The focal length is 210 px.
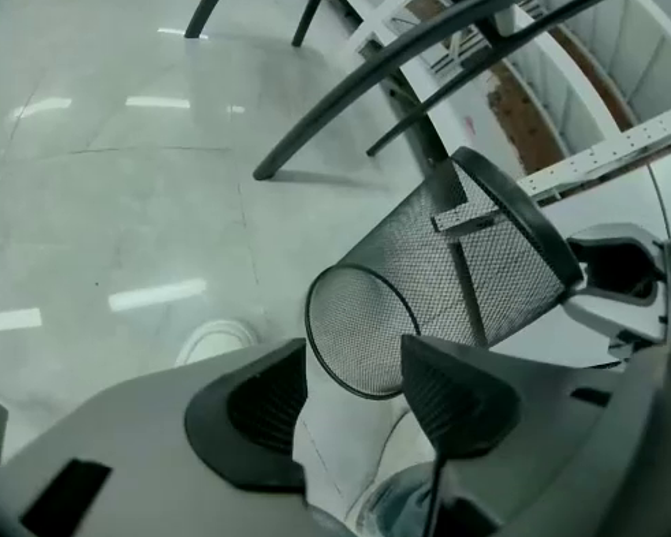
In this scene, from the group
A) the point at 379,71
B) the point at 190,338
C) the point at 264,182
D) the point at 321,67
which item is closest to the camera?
the point at 379,71

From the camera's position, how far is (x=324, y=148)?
419 mm

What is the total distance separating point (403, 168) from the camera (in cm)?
61.2

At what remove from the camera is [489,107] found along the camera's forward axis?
2.475 feet

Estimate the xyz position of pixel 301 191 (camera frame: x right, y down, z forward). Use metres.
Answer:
(-0.064, -0.140, 0.360)

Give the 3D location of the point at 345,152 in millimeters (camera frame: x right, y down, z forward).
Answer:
(20, -285, 457)

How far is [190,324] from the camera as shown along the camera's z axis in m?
0.228

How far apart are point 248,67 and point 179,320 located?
53.1cm

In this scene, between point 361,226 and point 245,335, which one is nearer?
point 245,335

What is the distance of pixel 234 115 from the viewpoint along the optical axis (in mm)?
302

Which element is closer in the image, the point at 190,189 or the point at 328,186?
the point at 190,189

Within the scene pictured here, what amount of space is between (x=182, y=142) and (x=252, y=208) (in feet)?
0.511

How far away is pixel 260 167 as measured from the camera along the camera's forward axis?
294 millimetres

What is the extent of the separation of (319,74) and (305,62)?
59 mm

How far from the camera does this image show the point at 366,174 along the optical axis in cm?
48.9

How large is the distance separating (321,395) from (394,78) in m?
1.367

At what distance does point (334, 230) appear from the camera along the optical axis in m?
0.388
